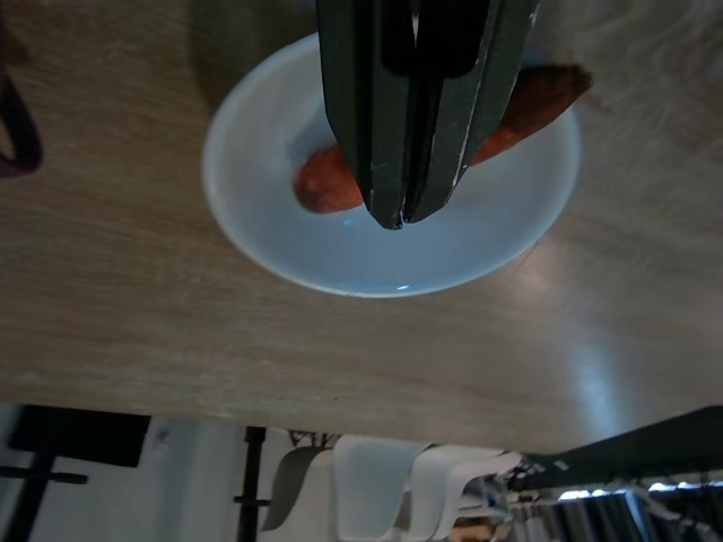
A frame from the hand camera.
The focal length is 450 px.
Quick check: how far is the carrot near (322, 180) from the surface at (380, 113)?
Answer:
5.5 inches.
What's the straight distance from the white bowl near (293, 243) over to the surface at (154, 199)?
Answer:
3.6 inches.
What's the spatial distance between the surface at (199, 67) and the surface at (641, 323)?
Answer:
15.8 inches.
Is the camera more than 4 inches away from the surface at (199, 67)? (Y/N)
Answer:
Y.
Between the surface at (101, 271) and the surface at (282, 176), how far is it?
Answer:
7.0 inches.
